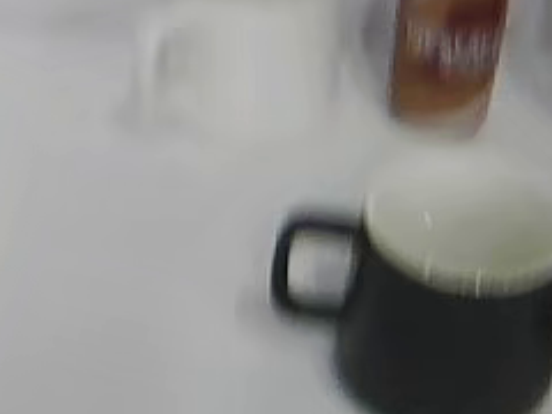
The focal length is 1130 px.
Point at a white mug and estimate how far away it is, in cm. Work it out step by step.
Pixel: (240, 54)
Endpoints: (139, 33), (336, 33)
Size in the image = 336 - 139 = 197 px
Real size ≈ 9.8 cm
Distance = focal length · real size / size in the image = 1130 · 9.8 / 197 = 56.2 cm
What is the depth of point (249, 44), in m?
0.538
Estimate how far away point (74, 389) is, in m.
0.446
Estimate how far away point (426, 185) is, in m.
0.446
